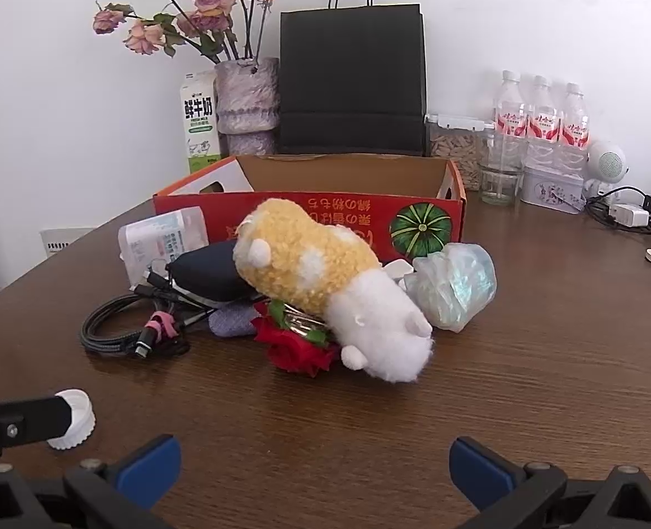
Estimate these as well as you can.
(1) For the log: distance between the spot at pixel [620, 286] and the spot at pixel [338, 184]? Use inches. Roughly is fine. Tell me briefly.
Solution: About 16 inches, straight-line.
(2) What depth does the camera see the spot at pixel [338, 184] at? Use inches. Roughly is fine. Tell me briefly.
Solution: Estimated at 24 inches.
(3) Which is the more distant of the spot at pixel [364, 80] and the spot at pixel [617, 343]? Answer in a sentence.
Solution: The more distant is the spot at pixel [364, 80].
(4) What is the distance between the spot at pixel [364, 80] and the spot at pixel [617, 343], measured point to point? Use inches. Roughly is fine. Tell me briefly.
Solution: Somewhere around 22 inches.
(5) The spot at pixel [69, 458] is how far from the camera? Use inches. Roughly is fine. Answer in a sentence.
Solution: The depth is 8 inches.
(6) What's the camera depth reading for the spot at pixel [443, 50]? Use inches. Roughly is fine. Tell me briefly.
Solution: About 27 inches.
